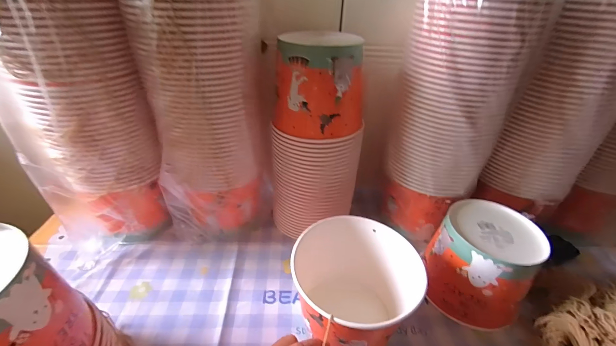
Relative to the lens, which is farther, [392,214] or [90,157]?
[392,214]

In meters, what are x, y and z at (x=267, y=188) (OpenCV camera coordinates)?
(-0.083, 0.032, 0.570)

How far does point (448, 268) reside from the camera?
0.418 metres

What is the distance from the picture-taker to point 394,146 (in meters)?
0.507

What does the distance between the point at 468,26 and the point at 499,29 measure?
1.38 inches

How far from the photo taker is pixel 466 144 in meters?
0.411

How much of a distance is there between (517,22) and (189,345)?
23.32 inches

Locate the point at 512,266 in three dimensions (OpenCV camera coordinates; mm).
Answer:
(267, 123, 362)

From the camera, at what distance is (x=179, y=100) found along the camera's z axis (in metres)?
0.377

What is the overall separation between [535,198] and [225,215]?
55.0cm

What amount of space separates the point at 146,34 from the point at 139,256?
1.233 ft

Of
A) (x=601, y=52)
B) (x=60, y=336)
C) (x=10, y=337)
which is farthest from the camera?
(x=601, y=52)

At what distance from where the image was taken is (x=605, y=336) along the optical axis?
1.203 ft

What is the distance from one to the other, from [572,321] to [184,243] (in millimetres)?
630

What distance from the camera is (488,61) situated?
13.87 inches

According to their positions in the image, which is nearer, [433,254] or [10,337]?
[10,337]

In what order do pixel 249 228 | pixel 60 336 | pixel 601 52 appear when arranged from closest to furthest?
1. pixel 60 336
2. pixel 601 52
3. pixel 249 228

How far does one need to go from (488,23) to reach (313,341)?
41.5cm

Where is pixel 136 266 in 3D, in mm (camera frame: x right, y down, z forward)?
(-301, 164, 485)

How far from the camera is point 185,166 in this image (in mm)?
422

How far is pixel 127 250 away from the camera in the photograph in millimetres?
510

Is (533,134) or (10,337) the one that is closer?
(10,337)

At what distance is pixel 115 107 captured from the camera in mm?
396
